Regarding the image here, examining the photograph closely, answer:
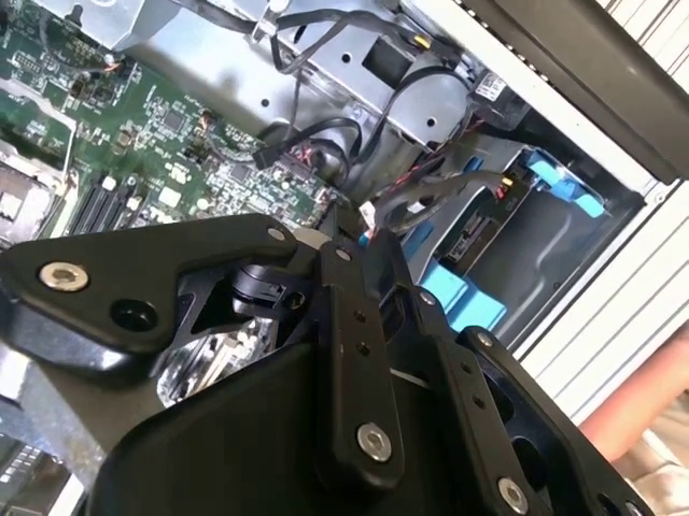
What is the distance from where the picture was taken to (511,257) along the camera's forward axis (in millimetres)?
281

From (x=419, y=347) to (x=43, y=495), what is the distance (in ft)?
1.113

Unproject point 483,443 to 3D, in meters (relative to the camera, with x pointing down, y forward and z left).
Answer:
(0.032, 0.072, -0.024)

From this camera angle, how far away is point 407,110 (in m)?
0.246

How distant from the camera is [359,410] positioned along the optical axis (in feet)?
0.222

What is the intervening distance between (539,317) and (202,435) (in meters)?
0.216

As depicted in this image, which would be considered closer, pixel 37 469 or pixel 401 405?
pixel 401 405

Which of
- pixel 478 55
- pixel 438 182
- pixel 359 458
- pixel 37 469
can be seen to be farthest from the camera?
pixel 37 469

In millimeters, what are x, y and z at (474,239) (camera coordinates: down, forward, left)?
(-9, 225, -69)

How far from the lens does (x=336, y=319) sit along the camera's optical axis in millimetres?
86

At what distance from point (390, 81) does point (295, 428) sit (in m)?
0.218

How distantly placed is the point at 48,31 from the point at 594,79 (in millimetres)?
326

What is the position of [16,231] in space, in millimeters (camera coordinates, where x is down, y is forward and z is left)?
(-19, 321, 248)

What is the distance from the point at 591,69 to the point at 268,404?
0.192 m

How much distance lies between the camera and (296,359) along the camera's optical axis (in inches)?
3.26

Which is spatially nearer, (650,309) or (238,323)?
(238,323)

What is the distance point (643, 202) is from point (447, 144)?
4.17 inches

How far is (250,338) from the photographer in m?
0.372

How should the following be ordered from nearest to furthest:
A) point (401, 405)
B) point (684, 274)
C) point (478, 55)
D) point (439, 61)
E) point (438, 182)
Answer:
point (401, 405) → point (478, 55) → point (439, 61) → point (438, 182) → point (684, 274)

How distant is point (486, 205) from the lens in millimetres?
218

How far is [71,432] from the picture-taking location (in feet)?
0.197

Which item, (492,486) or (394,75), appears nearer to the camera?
(492,486)

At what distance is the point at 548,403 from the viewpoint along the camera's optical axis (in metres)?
0.100
